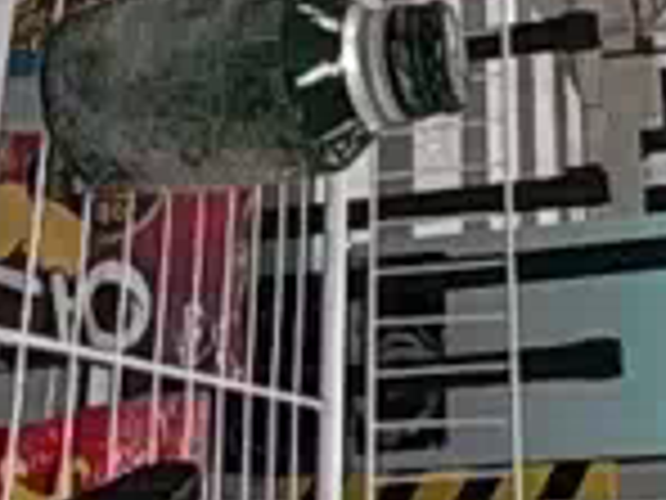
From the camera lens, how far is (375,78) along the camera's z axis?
0.307 meters

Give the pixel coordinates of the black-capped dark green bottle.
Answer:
(191,78)

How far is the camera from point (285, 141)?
0.314m

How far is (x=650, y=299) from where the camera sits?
210.7 centimetres

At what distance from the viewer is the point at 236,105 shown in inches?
12.29

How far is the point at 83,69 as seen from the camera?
0.334 m
